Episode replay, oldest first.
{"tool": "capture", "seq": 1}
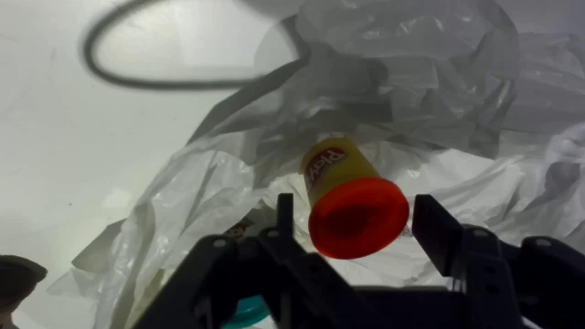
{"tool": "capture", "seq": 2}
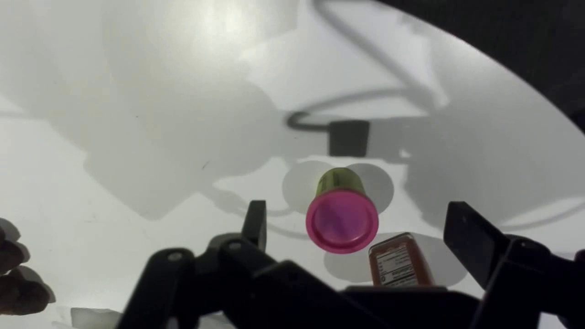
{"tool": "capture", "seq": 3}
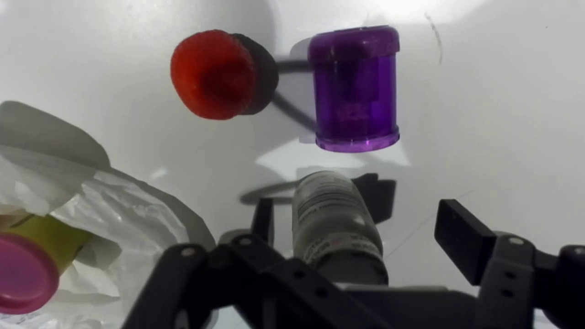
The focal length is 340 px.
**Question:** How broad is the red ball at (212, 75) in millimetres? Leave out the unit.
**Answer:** 41

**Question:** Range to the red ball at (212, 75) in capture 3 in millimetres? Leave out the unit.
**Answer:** 161

